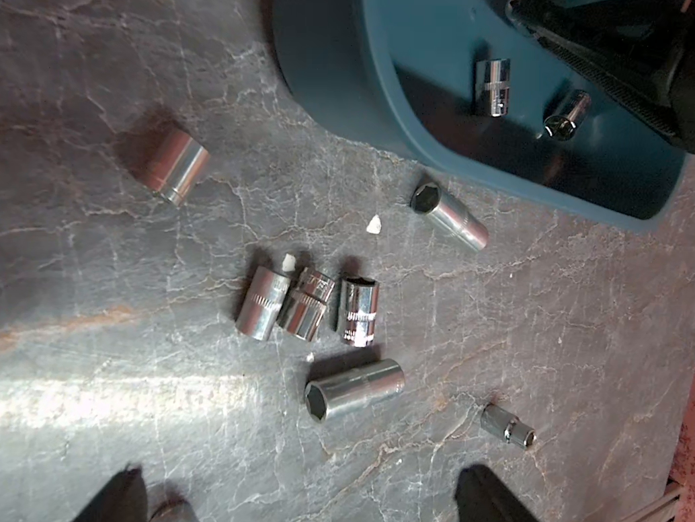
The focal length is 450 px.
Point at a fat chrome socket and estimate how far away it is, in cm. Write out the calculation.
Pixel: (357, 293)
Endpoints: (354, 345), (361, 277)
Apparent span = sqrt((361 - 354)^2 + (345 - 277)^2) = 68 px
Real span ≈ 2.8 cm
Depth = focal length * real span / apparent span = 450 * 2.8 / 68 = 18.5 cm
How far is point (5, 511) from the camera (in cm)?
13.9
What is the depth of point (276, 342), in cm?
18.8
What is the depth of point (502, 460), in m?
0.316
